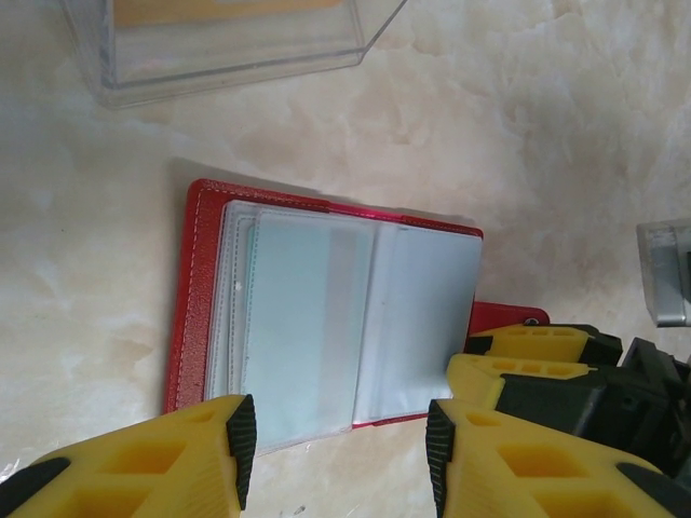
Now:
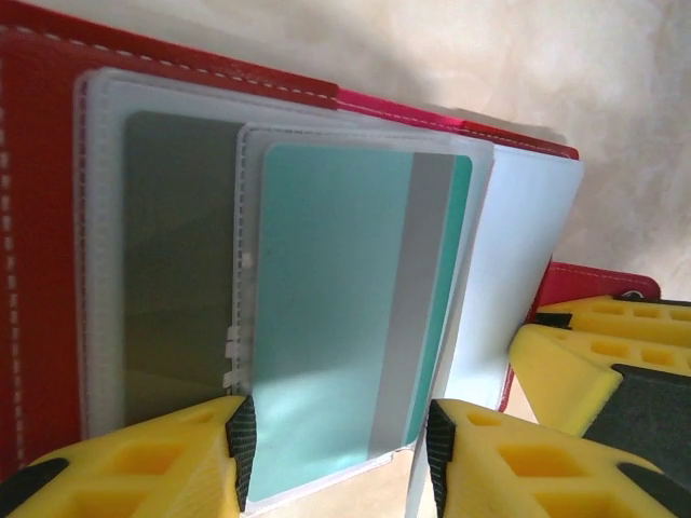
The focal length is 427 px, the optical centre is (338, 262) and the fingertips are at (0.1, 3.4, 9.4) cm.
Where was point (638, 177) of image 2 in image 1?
[531, 238]
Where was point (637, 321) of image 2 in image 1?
[536, 337]
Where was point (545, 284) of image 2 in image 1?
[473, 317]
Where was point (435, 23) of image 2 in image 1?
[374, 162]
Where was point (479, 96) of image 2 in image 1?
[404, 196]
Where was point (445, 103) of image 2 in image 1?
[383, 202]
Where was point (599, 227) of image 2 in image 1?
[505, 272]
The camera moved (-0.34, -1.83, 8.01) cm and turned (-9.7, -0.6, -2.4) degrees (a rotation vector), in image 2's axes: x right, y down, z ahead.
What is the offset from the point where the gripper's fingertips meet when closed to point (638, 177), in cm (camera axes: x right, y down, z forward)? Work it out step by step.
Same point in image 1: (531, 238)
Lens distortion: small
Without the rotation = (531, 238) rotated by (9.7, 0.6, 2.4) degrees = (543, 172)
Shift in x = 543 − 638 = -95 px
Pixels from centre = 543 − 338 = 205 px
Depth = (focal length × move right − pixels from centre × move ahead) ÷ shift = (427 × (-0.34) − 205 × 8.01) ÷ (-95) = (-145.18 − 1642.05) ÷ (-95) = -1787.23 ÷ (-95) = 18.8 cm
Right of the camera ≈ 13.5 cm
Down from the camera ≈ -3.8 cm
From the fingertips = (right, down, depth) − fingertips = (13.5, -3.8, 18.8) − (0.1, 3.4, 9.4) = (13.4, -7.2, 9.4) cm
If I closed now, would that point be between the fingertips? no
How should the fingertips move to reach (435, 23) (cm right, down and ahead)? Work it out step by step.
Same point in image 1: (374, 162)
Lens distortion: small
Without the rotation = (374, 162) rotated by (9.7, 0.6, 2.4) degrees = (387, 84)
Shift in y = 84 − 23 = 61 px
Pixels from centre = 84 − 262 = -178 px
Depth = (focal length × move down − pixels from centre × move ahead) ÷ shift = (427 × (-1.83) − (-178) × 8.01) ÷ 61 = (-781.41 − (-1425.78)) ÷ 61 = 644.37 ÷ 61 = 10.6 cm
Right of the camera = (x − centre x) × depth ÷ focal length = (435 − 338) × 10.6 ÷ 427 = 2.4 cm
Down from the camera = (y − centre y) × depth ÷ focal length = (23 − 262) × 10.6 ÷ 427 = -5.9 cm
From the fingertips = (right, down, depth) − fingertips = (2.4, -5.9, 10.6) − (0.1, 3.4, 9.4) = (2.3, -9.3, 1.2) cm
If I closed now, would that point be between the fingertips? no
